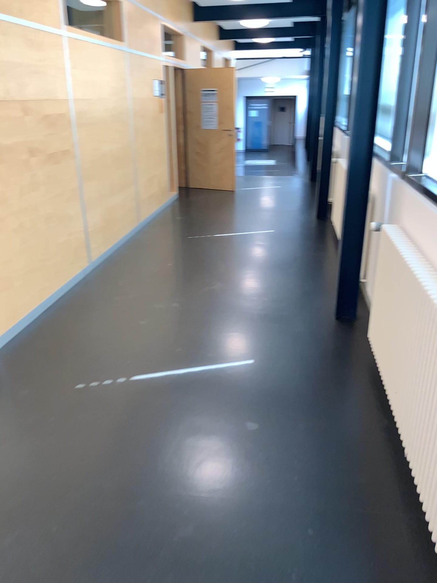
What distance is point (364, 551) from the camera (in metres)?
1.78

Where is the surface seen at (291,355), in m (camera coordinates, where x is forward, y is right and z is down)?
(3.14, 0.48, 0.45)

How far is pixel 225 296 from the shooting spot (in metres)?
4.07

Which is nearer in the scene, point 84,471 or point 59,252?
point 84,471

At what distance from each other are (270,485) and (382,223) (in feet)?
5.54

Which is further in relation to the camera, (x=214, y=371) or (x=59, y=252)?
(x=59, y=252)

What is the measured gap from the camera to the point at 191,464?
222 centimetres

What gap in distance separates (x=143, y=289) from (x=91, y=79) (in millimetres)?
2056

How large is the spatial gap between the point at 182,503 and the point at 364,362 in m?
1.56

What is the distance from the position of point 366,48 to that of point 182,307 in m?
2.22

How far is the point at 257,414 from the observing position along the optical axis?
8.45ft

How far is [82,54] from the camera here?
14.2ft

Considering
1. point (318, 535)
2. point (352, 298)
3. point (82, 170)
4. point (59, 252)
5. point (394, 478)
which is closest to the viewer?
point (318, 535)

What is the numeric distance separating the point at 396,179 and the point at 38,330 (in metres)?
2.65

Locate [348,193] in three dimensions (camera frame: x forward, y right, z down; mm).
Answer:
(3441, 926, -649)

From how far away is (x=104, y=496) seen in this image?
6.70ft

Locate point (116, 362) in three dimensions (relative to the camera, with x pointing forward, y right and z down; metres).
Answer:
(3.10, -0.65, 0.49)

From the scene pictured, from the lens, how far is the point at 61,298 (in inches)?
160

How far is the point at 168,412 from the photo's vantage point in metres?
2.60

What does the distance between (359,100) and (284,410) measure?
6.72 feet

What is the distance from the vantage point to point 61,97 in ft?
13.1

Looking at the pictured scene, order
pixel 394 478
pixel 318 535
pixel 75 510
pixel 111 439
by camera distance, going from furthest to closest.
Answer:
1. pixel 111 439
2. pixel 394 478
3. pixel 75 510
4. pixel 318 535

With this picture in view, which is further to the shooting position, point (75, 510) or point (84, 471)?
point (84, 471)
